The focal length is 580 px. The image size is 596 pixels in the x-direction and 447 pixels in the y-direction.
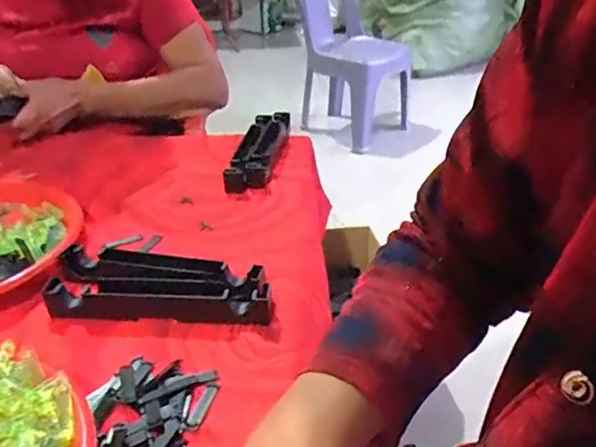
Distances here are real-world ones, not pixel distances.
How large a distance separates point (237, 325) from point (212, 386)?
0.237 feet

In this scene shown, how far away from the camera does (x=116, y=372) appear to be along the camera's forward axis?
0.451 metres

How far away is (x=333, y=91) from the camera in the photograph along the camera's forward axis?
106.06 inches

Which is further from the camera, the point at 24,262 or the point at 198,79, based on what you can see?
the point at 198,79

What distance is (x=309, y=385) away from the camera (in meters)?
0.322

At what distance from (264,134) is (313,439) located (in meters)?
0.593

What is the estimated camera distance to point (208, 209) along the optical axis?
2.198 ft

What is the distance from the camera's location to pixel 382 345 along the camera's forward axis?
33.4cm

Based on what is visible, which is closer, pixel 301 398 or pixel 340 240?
pixel 301 398

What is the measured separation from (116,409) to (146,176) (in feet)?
1.387

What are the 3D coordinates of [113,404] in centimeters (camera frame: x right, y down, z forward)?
(-13.3, 13.1, 42.1)

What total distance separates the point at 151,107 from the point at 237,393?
0.707 meters

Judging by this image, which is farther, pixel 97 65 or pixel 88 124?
pixel 97 65

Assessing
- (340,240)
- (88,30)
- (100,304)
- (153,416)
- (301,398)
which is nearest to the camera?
(301,398)

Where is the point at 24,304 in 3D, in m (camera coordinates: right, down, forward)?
(-0.247, 0.073, 0.526)

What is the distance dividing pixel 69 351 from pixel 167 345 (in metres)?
0.081

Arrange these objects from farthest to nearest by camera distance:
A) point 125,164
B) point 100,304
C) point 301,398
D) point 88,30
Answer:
point 88,30 → point 125,164 → point 100,304 → point 301,398

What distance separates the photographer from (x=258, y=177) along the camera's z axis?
743mm

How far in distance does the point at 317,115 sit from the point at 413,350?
8.215ft

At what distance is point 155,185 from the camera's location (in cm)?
74.6

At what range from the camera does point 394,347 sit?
1.086 feet

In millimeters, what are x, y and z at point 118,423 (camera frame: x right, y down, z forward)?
(-125, 139, 406)

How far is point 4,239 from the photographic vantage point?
1.905 ft
